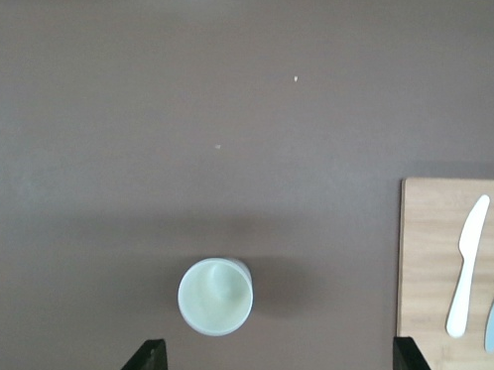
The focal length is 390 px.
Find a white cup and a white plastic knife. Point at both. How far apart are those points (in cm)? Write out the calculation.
White cup: pixel (215, 297), depth: about 46.1 cm
White plastic knife: pixel (471, 232), depth: about 46.1 cm
Gap in the image plane: about 31.8 cm
Depth gap = 46.1 - 46.1 = 0.0 cm
Straight-line distance = sqrt(gap in the image plane^2 + depth gap^2) = sqrt(31.8^2 + 0.0^2) = 31.8 cm
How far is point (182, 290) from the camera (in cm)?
39.1
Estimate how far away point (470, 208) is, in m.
0.462
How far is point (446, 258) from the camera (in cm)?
46.2
